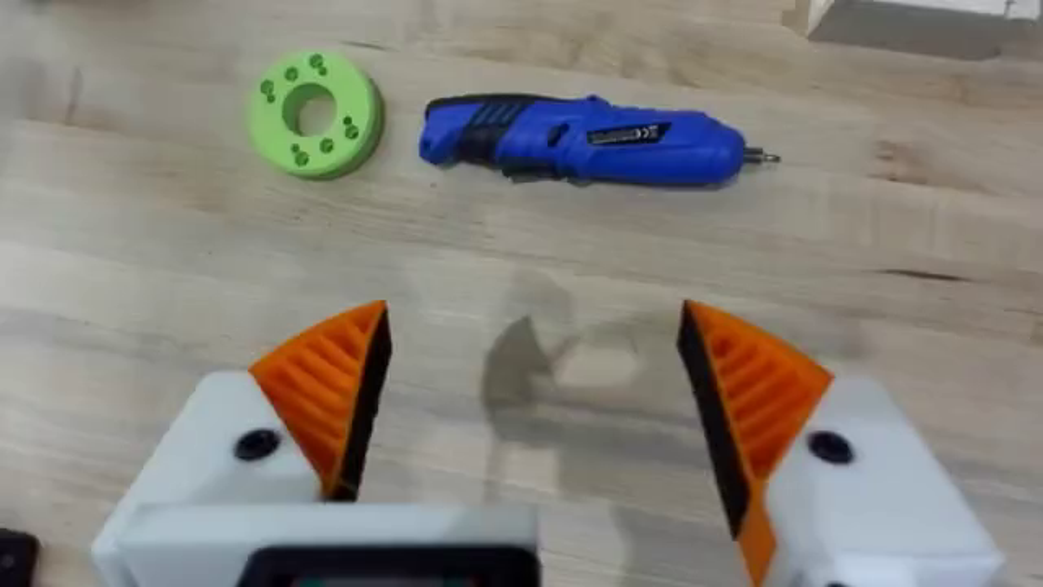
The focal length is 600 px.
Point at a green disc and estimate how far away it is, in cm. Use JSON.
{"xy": [320, 155], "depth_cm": 40.0}
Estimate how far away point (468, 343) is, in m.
0.40
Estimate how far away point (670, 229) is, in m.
0.40
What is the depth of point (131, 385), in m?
0.42
